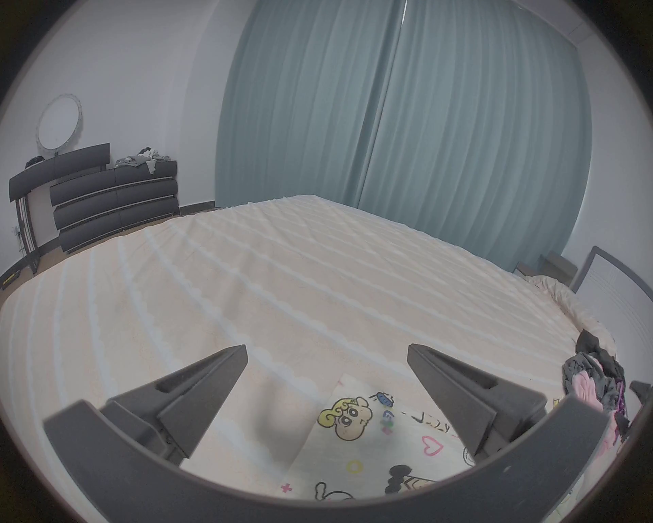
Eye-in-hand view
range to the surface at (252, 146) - 1.35 m
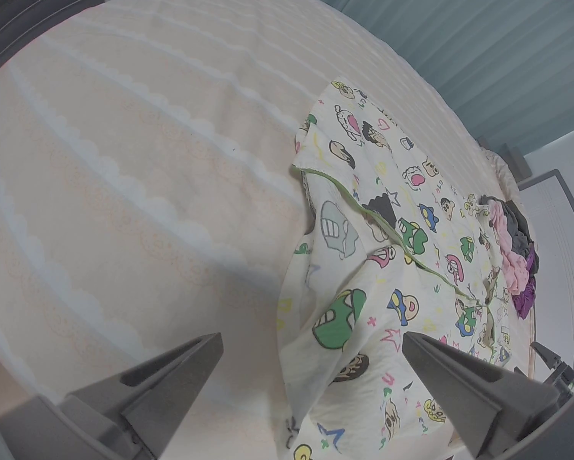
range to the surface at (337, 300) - 0.12 m
